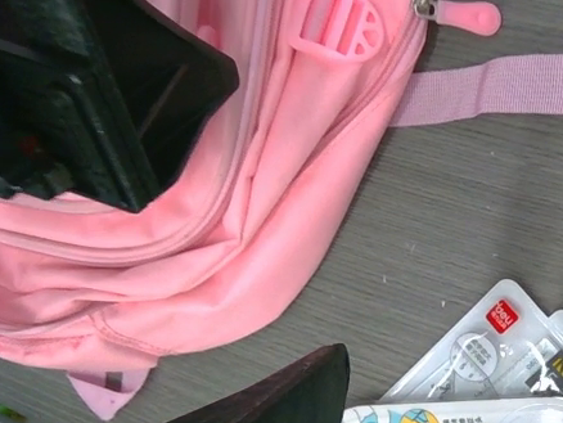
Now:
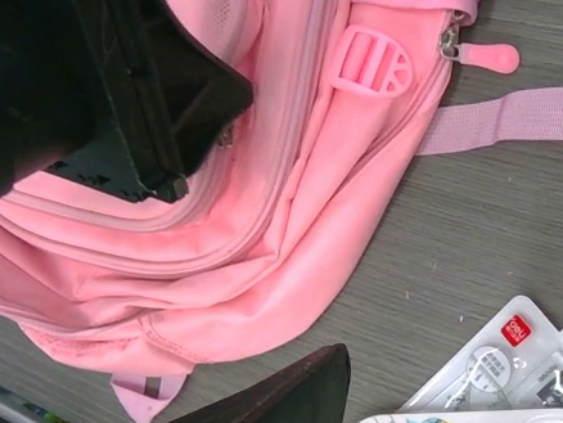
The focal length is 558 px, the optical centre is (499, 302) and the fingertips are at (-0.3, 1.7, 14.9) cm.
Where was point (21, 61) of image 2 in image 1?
out of view
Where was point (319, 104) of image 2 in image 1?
[278, 68]
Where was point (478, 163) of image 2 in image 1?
[458, 136]
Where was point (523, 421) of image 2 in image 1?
[511, 410]
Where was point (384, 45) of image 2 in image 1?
[351, 1]
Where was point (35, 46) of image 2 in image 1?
out of view
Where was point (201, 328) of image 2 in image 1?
[160, 321]
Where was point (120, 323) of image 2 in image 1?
[69, 319]
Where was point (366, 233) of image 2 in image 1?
[338, 213]
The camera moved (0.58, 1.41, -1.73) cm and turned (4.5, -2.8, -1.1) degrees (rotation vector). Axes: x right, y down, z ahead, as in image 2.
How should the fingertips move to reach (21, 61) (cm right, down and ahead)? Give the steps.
In image 1: out of view, so can't triangulate
Depth by eye: about 16.7 cm
Right of the camera: about -14.5 cm
Down from the camera: about -7.3 cm
Offset = (right, down, depth) - fingertips = (-14.5, -7.3, 16.7) - (-0.3, 1.7, 14.9) = (-14.2, -9.0, 1.8) cm
Would the fingertips close on that exact spot? no
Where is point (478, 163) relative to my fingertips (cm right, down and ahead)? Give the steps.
In image 1: (458, 136)
Lens distortion: small
With the camera's turn undone = (458, 136) rotated by (-4.5, 2.8, 1.1) degrees = (489, 183)
Shift in y = 183 - 163 = 20 px
Pixels from centre = 183 - 302 = -119 px
Depth = (focal length * move down - pixels from centre * move ahead) / shift = (558 * 1.41 - (-119) * (-1.73)) / 20 = (786.78 - 205.87) / 20 = 580.91 / 20 = 29.0 cm
Right of the camera = (x - centre x) * depth / focal length = (478 - 499) * 29.0 / 558 = -1.1 cm
Down from the camera = (y - centre y) * depth / focal length = (163 - 302) * 29.0 / 558 = -7.2 cm
Offset = (right, down, depth) - fingertips = (-1.1, -7.2, 29.0) - (-0.3, 1.7, 14.9) = (-0.8, -8.9, 14.1) cm
Would the fingertips close on that exact spot? no
